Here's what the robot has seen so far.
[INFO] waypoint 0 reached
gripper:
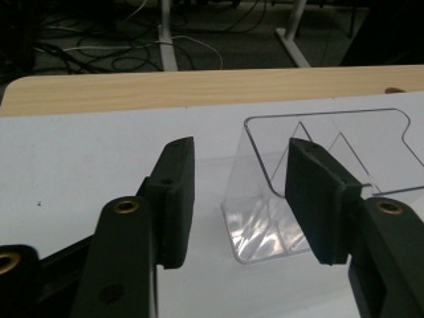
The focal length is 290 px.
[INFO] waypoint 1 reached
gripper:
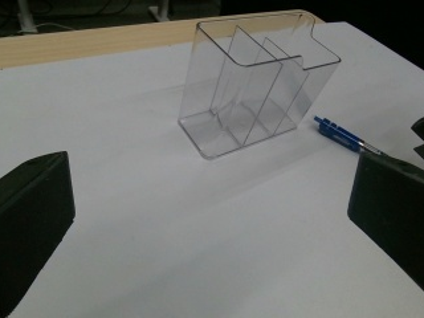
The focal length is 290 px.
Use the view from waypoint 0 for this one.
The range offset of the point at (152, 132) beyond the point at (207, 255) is three inches.
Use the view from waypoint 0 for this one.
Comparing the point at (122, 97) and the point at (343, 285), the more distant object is the point at (122, 97).
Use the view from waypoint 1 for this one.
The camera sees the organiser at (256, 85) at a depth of eight inches.
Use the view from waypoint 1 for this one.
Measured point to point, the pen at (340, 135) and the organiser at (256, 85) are six inches apart.
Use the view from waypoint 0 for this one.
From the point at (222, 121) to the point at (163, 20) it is fifty-five inches.
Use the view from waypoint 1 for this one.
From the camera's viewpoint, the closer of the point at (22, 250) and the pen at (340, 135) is the point at (22, 250).
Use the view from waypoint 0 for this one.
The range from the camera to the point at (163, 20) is sixty inches.
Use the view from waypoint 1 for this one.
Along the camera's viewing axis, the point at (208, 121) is ten inches out.
